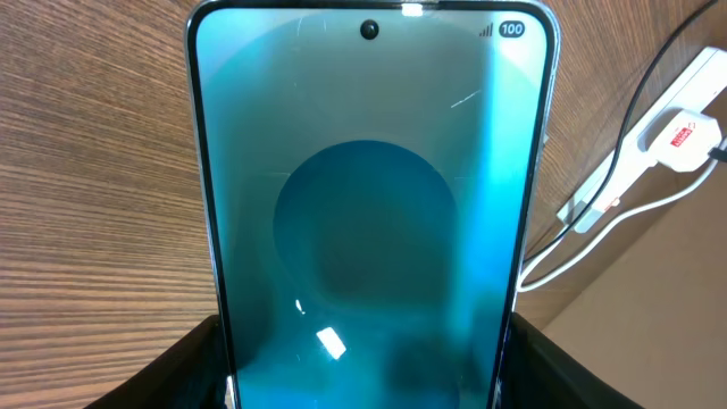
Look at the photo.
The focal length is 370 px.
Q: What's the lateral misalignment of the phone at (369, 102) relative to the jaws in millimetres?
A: It's 2 mm right.
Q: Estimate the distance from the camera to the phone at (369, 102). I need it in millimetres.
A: Estimated at 73 mm.
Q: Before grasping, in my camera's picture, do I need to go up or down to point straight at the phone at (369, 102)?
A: That's a move up.
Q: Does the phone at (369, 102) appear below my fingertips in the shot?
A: No.
